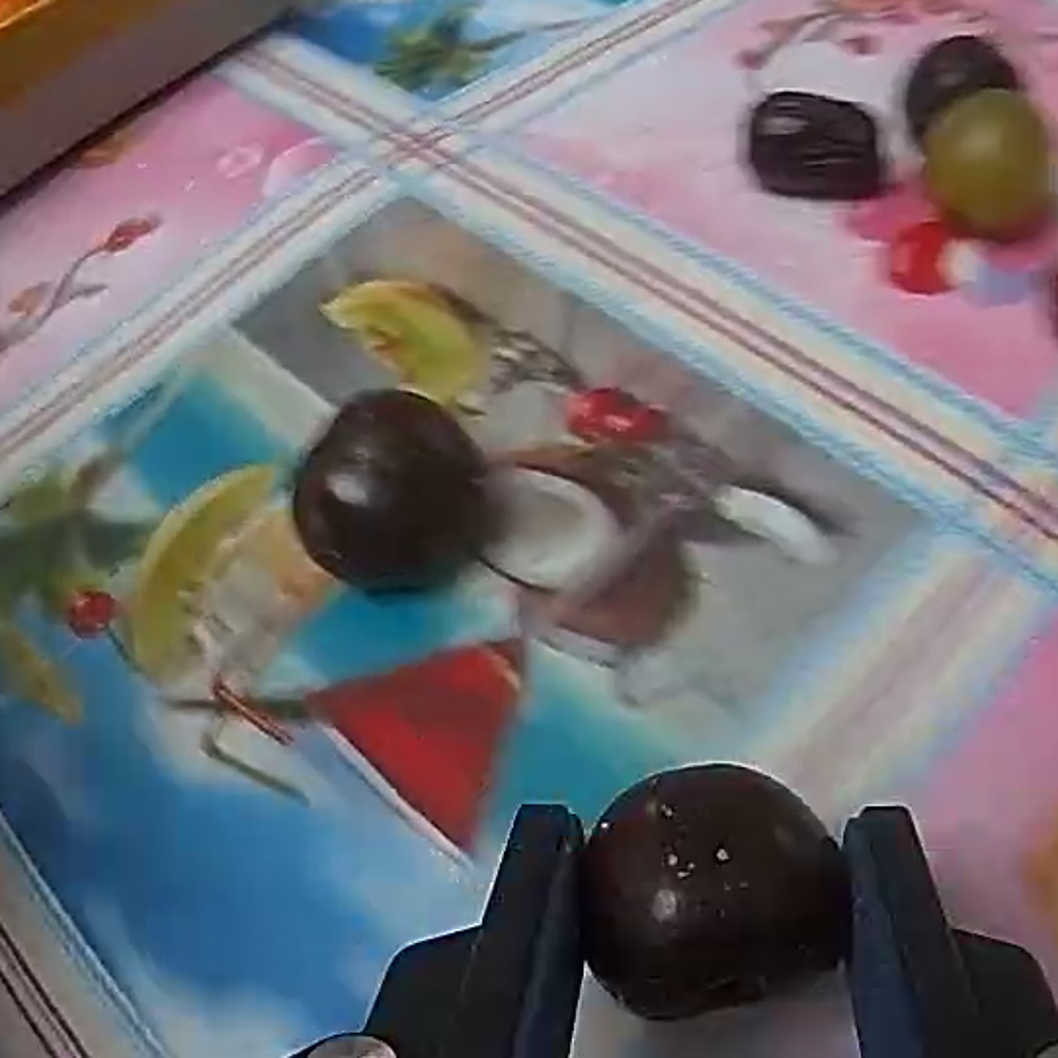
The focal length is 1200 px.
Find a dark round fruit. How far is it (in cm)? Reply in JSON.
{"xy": [713, 887], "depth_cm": 10.9}
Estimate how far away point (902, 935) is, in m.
0.096
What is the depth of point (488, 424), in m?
0.188
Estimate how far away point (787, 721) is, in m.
0.156
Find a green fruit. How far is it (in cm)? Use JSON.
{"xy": [984, 157], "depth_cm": 19.8}
